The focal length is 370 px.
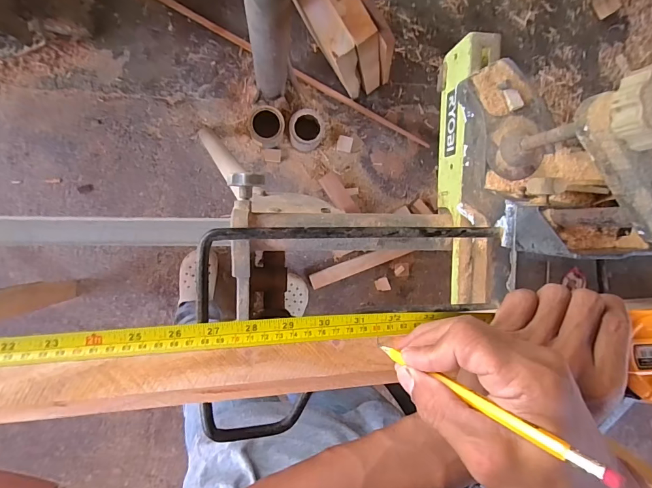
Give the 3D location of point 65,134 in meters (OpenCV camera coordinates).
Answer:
(-0.742, -0.314, 1.047)

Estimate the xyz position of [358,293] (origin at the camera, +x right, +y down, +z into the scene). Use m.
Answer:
(0.112, 0.170, 1.250)

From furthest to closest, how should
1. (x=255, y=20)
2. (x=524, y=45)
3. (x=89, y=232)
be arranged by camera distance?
(x=524, y=45) > (x=255, y=20) > (x=89, y=232)

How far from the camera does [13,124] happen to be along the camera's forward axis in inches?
39.52

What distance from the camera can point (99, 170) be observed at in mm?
1080

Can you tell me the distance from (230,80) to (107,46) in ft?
1.116

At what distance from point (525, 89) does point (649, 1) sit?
1443 mm

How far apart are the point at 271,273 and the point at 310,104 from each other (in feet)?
2.775

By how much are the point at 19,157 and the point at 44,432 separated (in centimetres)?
82.6

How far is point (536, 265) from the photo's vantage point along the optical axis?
326mm

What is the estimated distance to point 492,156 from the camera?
278 mm

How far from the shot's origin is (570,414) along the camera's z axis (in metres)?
0.177

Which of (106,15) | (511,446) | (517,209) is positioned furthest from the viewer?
(106,15)

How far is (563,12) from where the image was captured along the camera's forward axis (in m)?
1.238

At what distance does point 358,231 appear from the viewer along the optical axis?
0.314m

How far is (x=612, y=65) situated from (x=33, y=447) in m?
2.268

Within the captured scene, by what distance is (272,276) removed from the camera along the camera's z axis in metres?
0.470

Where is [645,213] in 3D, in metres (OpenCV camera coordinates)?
(0.180, -0.017, 0.206)

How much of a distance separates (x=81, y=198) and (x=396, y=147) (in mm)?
976

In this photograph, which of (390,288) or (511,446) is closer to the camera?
(511,446)

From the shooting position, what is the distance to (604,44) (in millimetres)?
1268

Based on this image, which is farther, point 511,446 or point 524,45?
point 524,45

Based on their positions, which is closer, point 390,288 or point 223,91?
point 223,91
